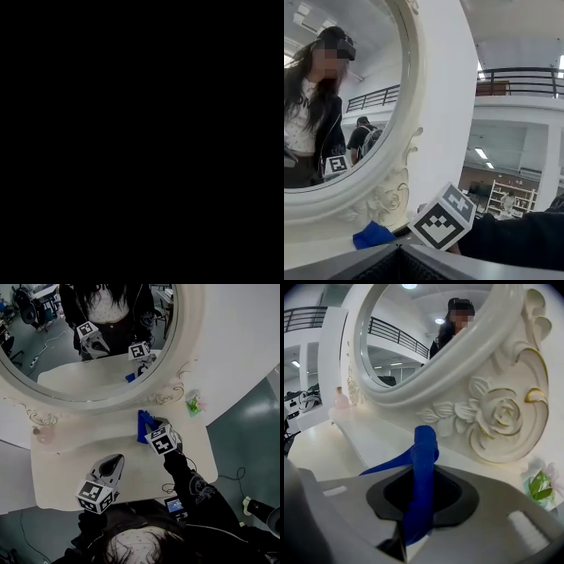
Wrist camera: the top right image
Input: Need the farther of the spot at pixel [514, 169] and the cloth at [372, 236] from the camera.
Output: The spot at pixel [514, 169].
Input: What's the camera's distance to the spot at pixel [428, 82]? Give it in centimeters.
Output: 47.2 cm.
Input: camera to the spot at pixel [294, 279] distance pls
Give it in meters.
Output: 0.028 m.
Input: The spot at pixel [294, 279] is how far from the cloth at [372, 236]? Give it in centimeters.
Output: 24.2 cm.
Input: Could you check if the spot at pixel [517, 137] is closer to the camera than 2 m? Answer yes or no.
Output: No.
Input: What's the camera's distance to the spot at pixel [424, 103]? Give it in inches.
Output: 17.9 in.
